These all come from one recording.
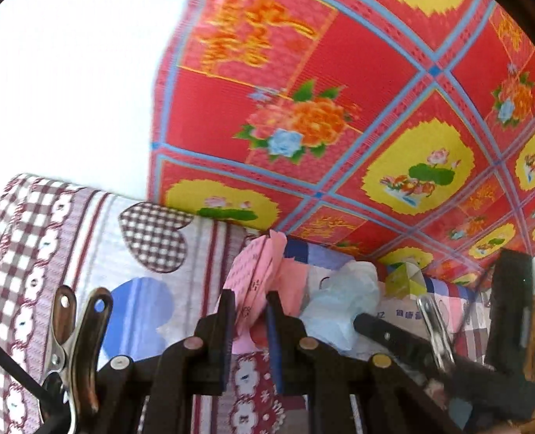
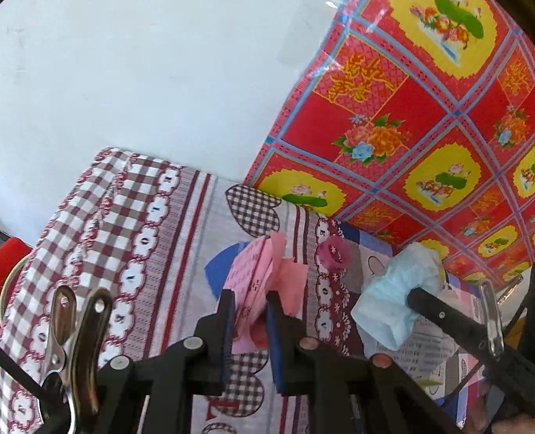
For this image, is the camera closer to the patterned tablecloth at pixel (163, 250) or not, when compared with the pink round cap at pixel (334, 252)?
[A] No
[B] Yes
B

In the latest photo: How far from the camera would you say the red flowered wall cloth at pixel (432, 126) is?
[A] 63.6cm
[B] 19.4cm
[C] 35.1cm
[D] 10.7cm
B

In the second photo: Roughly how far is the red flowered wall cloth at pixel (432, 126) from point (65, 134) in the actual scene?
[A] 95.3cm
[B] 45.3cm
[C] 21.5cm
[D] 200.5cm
B

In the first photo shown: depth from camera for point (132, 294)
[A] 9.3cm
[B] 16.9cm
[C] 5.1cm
B

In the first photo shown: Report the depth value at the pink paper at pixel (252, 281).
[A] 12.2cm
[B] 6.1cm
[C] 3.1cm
A

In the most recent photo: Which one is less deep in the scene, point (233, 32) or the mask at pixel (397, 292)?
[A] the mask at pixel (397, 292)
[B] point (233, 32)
B

